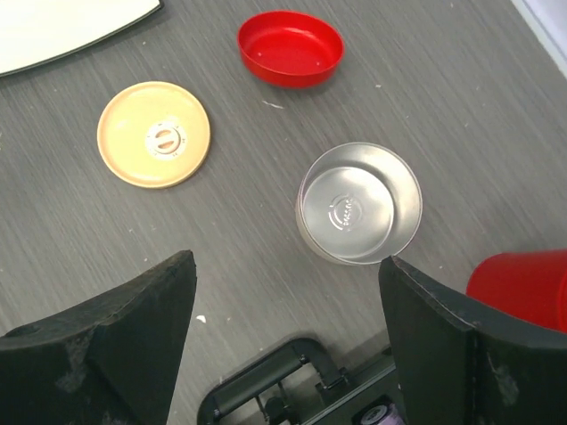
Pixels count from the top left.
Q: How far is point (308, 292) away from point (498, 380) (centimeters)? Roughly is fine.
A: 34 cm
Q: What's the distance to point (131, 141) from the camera position (centimeters)? Roughly is fine.
A: 41 cm
Q: What's the range from the camera to point (58, 247) (centimeters)? Roughly is fine.
A: 40 cm
Q: From where this photo was taken, how far away is point (356, 65) (centimeters)? Roughly is fine.
A: 44 cm
